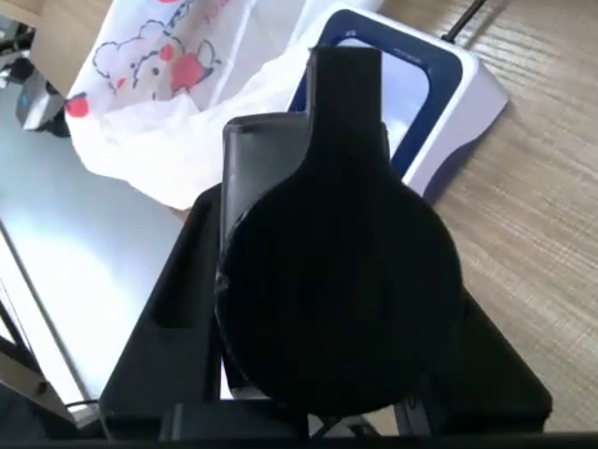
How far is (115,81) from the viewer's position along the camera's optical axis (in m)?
0.37

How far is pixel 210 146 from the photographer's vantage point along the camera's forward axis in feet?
1.00

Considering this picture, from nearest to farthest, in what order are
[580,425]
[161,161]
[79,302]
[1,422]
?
[580,425]
[161,161]
[1,422]
[79,302]

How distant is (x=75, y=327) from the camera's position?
164.0 cm

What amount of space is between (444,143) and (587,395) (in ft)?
0.45

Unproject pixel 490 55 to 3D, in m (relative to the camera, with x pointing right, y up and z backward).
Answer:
(0.107, 0.095, -0.249)

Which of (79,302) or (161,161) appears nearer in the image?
(161,161)

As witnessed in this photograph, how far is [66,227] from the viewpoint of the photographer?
175.1 cm

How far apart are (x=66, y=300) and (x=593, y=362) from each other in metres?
1.87

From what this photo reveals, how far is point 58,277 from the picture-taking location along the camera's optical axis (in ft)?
5.74

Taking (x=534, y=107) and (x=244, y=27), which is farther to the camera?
(x=244, y=27)

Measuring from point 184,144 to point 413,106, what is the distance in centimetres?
16.1

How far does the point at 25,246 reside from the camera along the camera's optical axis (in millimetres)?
1928

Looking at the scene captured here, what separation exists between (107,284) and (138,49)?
4.575 feet

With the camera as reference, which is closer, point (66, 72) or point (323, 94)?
point (323, 94)

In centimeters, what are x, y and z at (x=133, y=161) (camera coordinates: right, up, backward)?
(-12.0, 4.6, -29.7)

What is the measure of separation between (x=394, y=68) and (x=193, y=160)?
0.526 ft

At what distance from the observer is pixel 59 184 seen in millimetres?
1817

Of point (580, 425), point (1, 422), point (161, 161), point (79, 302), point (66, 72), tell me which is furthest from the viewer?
point (79, 302)

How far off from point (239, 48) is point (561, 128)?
0.797 feet

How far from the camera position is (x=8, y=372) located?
1.248 ft

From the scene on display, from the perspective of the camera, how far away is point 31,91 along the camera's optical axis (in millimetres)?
1558

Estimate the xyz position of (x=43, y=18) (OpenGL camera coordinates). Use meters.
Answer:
(-0.375, 0.303, -0.580)
